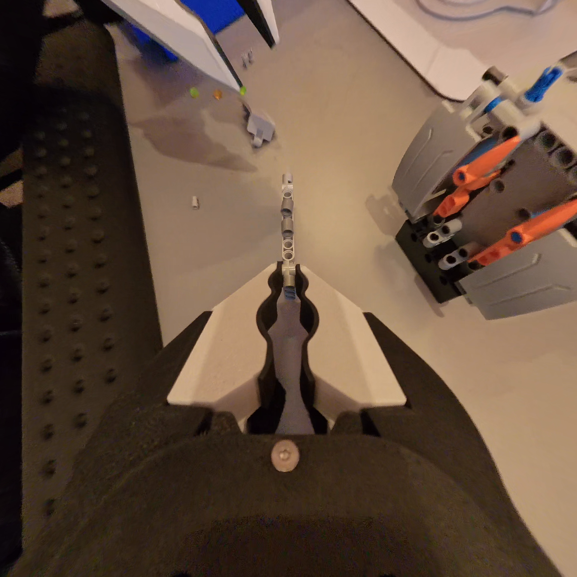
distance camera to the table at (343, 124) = 0.21 metres
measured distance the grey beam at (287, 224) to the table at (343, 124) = 0.13 metres
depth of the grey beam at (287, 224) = 0.14 metres
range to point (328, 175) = 0.20 metres
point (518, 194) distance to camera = 0.10 metres
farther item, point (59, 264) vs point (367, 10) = point (367, 10)
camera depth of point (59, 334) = 0.17 metres
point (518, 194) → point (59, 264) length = 0.29 metres
